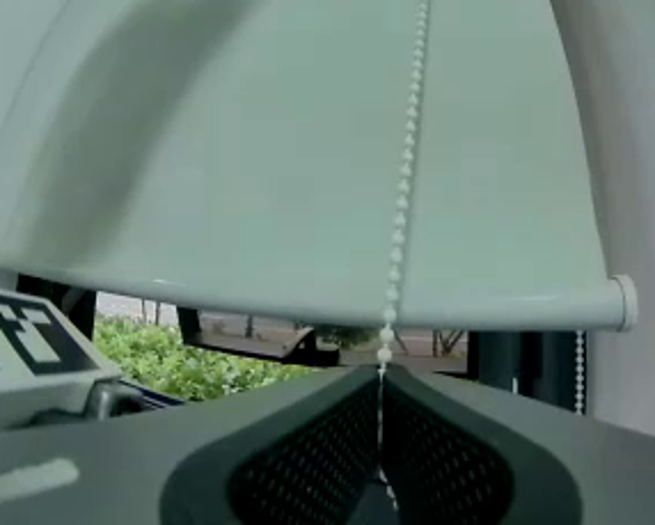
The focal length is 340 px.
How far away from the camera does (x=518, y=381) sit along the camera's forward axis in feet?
0.91

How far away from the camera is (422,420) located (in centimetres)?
8.8

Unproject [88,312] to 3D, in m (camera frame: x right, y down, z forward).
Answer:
(-0.458, 0.107, 0.626)

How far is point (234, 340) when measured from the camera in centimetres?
79.5

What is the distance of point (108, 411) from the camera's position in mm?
141

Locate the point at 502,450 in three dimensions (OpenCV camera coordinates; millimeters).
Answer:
(34, 40, 64)

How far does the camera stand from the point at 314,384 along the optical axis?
3.92 inches

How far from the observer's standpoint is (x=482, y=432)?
0.07 metres

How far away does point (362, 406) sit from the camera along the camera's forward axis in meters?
0.10

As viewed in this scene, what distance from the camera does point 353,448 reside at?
0.10m

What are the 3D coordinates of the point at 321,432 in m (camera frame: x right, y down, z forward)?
(-0.002, 0.042, 0.085)

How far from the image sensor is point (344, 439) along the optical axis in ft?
0.31
